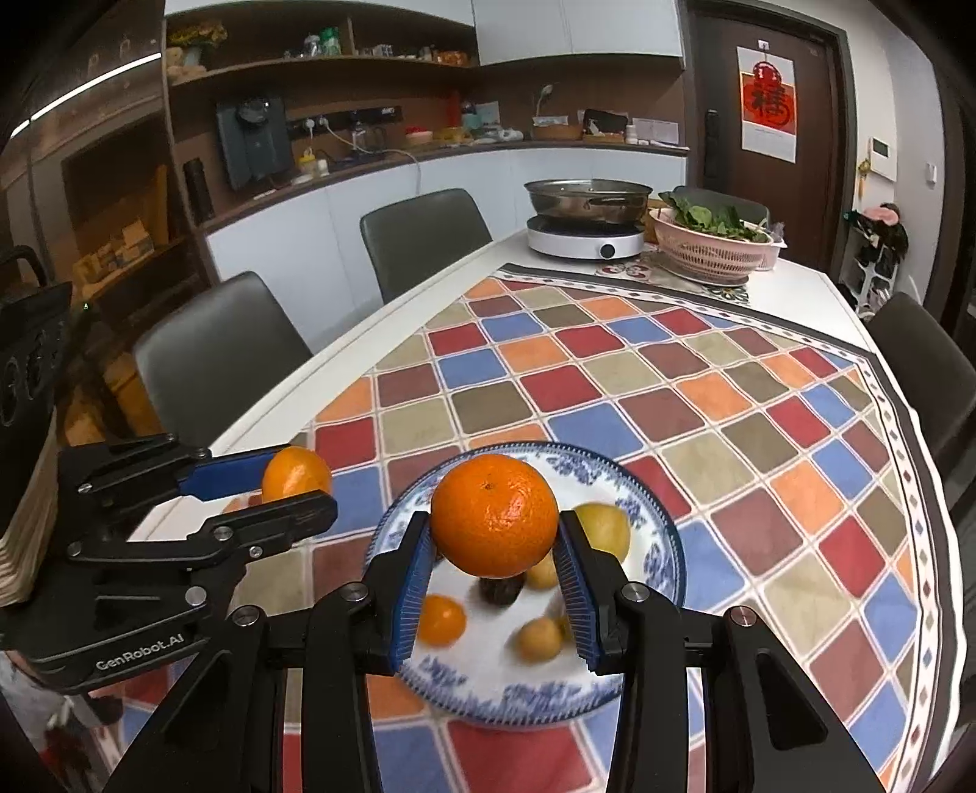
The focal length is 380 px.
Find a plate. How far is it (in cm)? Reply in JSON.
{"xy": [476, 678], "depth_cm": 18.0}
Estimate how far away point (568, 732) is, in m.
0.15
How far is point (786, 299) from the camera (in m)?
0.53
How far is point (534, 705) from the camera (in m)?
0.16
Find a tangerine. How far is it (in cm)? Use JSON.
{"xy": [493, 507], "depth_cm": 9.8}
